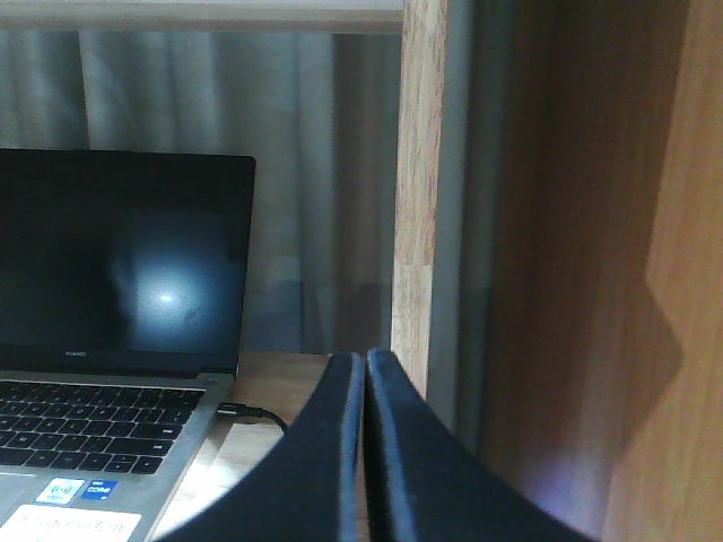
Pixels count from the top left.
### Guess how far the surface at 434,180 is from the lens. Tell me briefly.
It's about 9.7 inches away.

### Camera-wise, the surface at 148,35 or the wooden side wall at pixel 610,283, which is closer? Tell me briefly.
That's the wooden side wall at pixel 610,283.

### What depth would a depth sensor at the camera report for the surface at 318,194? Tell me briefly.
25.6 inches.

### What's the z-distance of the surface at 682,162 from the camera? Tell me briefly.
Depth: 13.7 inches.

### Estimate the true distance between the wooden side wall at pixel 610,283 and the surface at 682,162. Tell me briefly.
I get 4.4 inches.

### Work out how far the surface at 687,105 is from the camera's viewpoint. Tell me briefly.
Around 13.6 inches.

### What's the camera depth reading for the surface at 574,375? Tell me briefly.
Roughly 19.0 inches from the viewpoint.

